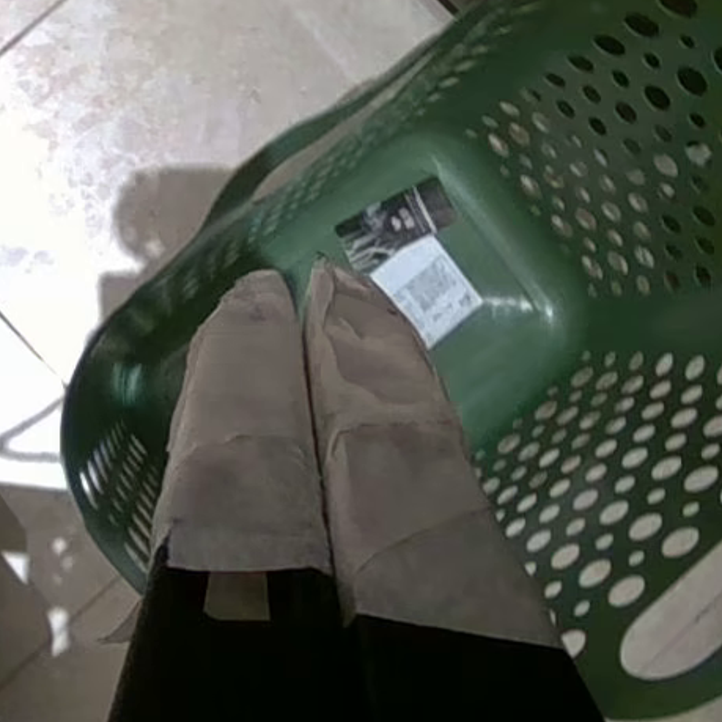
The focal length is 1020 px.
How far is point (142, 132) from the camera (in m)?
0.742
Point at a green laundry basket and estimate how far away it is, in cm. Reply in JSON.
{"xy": [689, 359], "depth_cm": 64.8}
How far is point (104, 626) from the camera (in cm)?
74.8
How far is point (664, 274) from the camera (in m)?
0.671
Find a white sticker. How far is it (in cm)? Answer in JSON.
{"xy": [417, 277], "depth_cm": 76.7}
